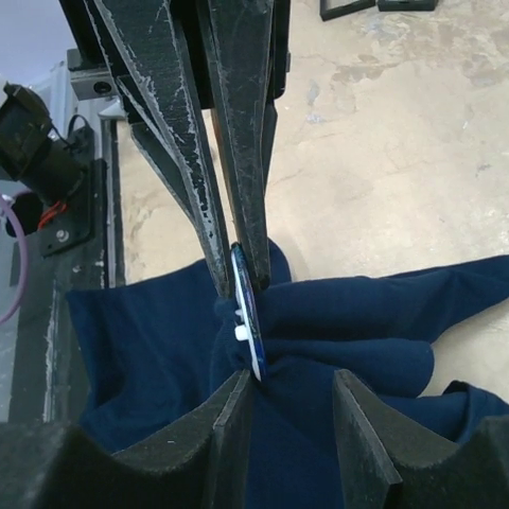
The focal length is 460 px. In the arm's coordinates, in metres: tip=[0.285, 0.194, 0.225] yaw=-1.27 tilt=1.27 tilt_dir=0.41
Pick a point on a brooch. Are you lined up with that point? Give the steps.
Brooch: pixel (245, 310)
Going straight down, the gripper lands at: (392, 452)
Error right in the picture ≈ -0.007 m
Error up in the picture ≈ 0.013 m
Picture right, in the arm's axes = (cos(yaw), sin(yaw)) = (cos(-1.27), sin(-1.27)) = (0.296, -0.955)
Picture up, in the arm's axes = (-sin(yaw), cos(yaw)) = (0.955, 0.296)
Move = error right × picture right + error up × picture up = -0.007 × (0.296, -0.955) + 0.013 × (0.955, 0.296) = (0.010, 0.011) m
New position = tip + move = (0.285, 0.194) + (0.010, 0.011) = (0.295, 0.205) m
Distance to move = √(0.010² + 0.011²) = 0.015 m
Lined up (within 0.02 m)? 0.015 < 0.02, so yes
